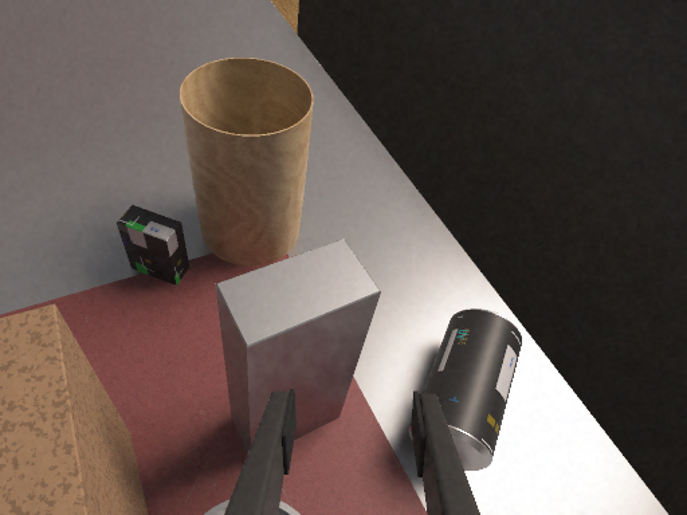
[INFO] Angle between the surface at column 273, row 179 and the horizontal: 90 deg
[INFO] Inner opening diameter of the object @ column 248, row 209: 10.5 cm
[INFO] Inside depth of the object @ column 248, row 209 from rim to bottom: 16.0 cm
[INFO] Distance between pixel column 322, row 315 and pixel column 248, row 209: 20.8 cm
